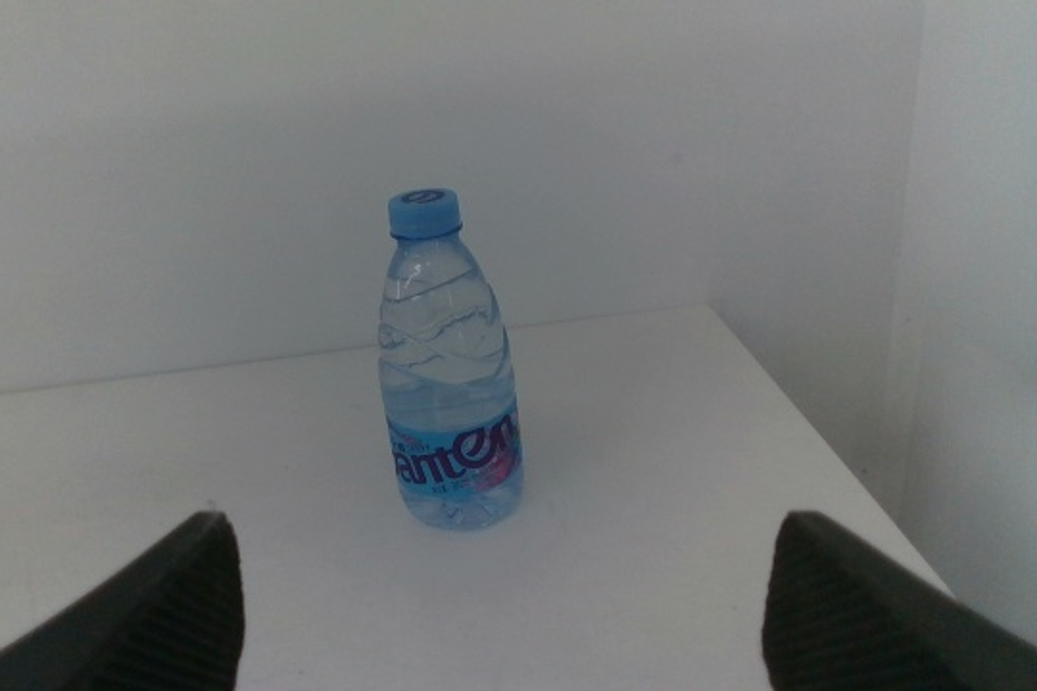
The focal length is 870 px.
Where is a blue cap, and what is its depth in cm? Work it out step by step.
Position in the image: (423, 210)
Endpoints: (390, 219), (458, 208)
Size in pixels = √((458 − 390)² + (219 − 208)²) = 69 px
Actual size ≈ 3.0 cm
Distance from the camera = focal length × actual size / size in pixels = 870 × 3.0 / 69 = 37.8 cm
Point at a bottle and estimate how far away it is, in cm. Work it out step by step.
Position in the image: (444, 363)
Endpoints: (417, 190), (469, 528)
Size in pixels = √((469 − 417)² + (528 − 190)²) = 342 px
Actual size ≈ 16.7 cm
Distance from the camera = focal length × actual size / size in pixels = 870 × 16.7 / 342 = 42.5 cm
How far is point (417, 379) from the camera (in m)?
0.398
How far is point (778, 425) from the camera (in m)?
0.500
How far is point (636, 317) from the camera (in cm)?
65.5
